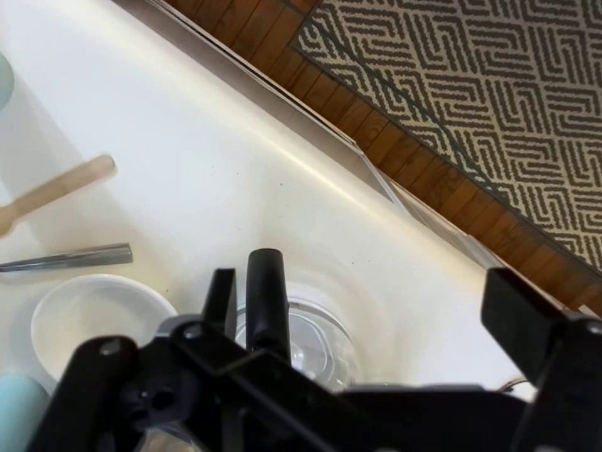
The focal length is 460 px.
How far into the scene is the spot at (135, 317), counting from the camera (inches)?
I'd estimate 16.7 inches.
What's the straight distance from the white bowl at (95, 314) over to the spot at (404, 383) (inches)?
The distance is about 12.2 inches.
what is distance between the spot at (135, 317) and the spot at (396, 327)
Use inches.
Close to 9.8 inches.
What is the depth value of the white bowl at (95, 314) (inches)?
Estimated at 16.5 inches.
is the spot at (527, 81) nearer to camera compared to the spot at (396, 327)
no
How far is the spot at (414, 342) from where the picture was taken (inches)?
The camera is 17.9 inches from the spot at (414, 342).
What's the camera's distance to the spot at (404, 383) (inches)?
About 18.6 inches.
what is distance of the spot at (1, 88) to the camera
Use inches.
12.8 inches.
